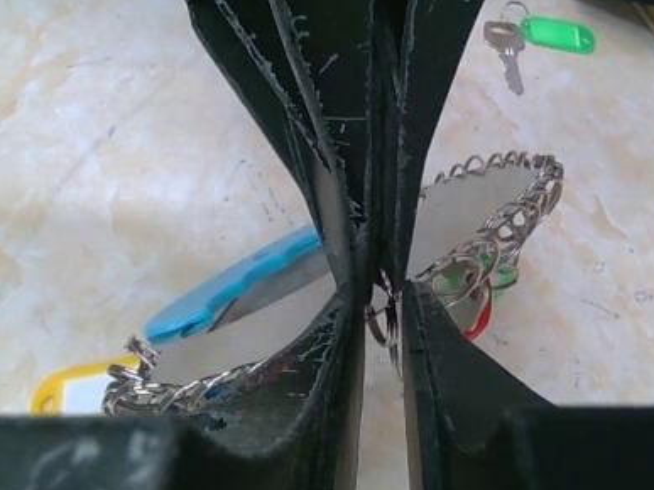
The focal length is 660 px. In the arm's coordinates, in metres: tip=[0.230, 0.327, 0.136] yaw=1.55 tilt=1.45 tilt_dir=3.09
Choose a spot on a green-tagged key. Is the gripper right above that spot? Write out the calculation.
Green-tagged key: pixel (551, 32)
Spot straight below the gripper: (387, 296)
Offset right in the picture ≈ 0.127 m
Offset up in the picture ≈ 0.239 m
Picture right, in the arm's axes = (cos(yaw), sin(yaw)) = (cos(1.55), sin(1.55)) = (0.021, 1.000)
Picture up, in the arm's axes = (-sin(yaw), cos(yaw)) = (-1.000, 0.021)
Move = offset right × picture right + offset up × picture up = 0.127 × (0.021, 1.000) + 0.239 × (-1.000, 0.021) = (-0.236, 0.132) m
Goal = tip + move = (0.230, 0.327) + (-0.236, 0.132) = (-0.006, 0.459) m
Length of the move = √((-0.236)² + 0.132²) = 0.270 m
Lined up (within 0.02 m)? 0.270 ≥ 0.02, so no
